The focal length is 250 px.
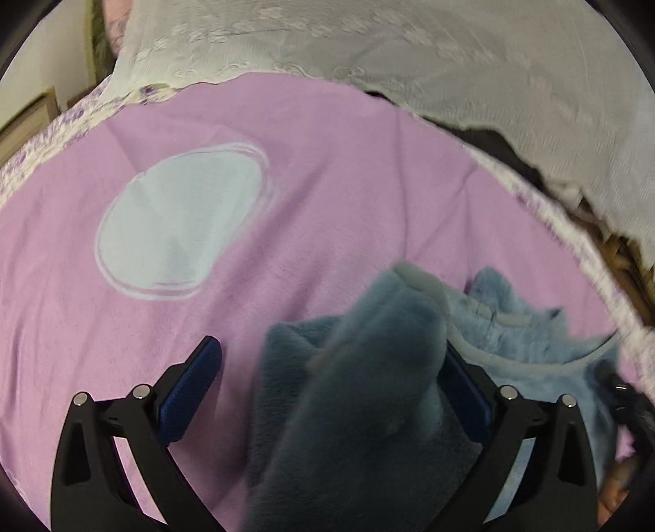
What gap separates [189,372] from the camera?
0.080 m

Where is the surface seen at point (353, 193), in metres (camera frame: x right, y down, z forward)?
(0.022, -0.059, 0.192)

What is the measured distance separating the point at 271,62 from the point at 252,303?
1.587 ft

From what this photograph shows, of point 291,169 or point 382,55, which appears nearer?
point 291,169

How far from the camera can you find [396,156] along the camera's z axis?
0.229 meters

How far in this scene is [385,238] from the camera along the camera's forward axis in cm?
17.2

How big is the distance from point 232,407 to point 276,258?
0.088m

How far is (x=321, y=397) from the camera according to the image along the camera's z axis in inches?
3.58

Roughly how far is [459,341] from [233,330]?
11.3cm

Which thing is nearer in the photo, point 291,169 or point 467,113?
point 291,169

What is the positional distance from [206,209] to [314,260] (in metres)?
0.088

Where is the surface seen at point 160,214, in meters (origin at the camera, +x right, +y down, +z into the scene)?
(-0.124, -0.041, 0.158)

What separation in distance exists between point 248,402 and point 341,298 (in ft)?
0.254

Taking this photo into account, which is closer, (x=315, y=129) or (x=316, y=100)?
(x=315, y=129)

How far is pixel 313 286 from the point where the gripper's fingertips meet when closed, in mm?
30

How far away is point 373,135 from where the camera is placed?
0.788 ft

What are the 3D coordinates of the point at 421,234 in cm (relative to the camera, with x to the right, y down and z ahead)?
(7.5, -2.7, 18.6)

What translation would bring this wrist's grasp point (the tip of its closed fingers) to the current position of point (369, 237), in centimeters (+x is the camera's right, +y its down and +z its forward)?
(3.0, -5.6, 4.0)

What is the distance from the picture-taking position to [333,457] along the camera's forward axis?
0.079 metres

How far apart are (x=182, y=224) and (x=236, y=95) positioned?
0.257 m

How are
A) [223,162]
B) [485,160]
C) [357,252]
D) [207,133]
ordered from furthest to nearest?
1. [485,160]
2. [207,133]
3. [223,162]
4. [357,252]

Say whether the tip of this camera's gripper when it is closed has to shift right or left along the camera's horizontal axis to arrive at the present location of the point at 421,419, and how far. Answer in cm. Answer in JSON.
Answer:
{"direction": "right", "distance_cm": 4.2}

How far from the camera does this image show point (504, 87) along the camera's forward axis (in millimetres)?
259

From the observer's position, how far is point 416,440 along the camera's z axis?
8.5 centimetres

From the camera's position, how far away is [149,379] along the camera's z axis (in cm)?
9.9

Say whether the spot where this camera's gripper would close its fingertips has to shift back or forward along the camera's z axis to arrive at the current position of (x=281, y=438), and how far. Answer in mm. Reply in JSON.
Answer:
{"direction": "back", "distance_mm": 43}

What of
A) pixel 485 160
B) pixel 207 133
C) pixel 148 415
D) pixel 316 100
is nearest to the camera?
pixel 148 415
